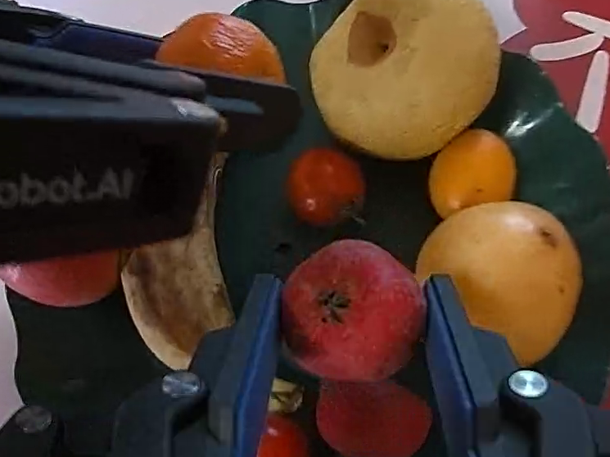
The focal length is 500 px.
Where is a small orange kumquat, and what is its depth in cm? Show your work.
Position in the image: (472, 172)
Edges: (427, 183), (514, 158)
Size in pixels = sqrt((514 - 427)**2 + (183 - 158)**2) = 91 px
Actual size ~ 3.3 cm
Depth = focal length * actual size / size in pixels = 500 * 3.3 / 91 = 18.1 cm
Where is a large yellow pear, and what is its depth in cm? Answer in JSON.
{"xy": [403, 65], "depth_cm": 15.9}
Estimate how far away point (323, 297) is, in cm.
10.8
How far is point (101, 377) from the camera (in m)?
0.162
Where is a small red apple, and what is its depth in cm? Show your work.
Position in the image: (350, 307)
Edges: (282, 311), (423, 311)
Size in pixels = 423 - 282 = 141 px
Actual size ~ 3.2 cm
Depth = focal length * actual size / size in pixels = 500 * 3.2 / 141 = 11.3 cm
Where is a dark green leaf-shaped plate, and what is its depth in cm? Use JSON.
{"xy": [587, 151], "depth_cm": 17.4}
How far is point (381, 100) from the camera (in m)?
0.164
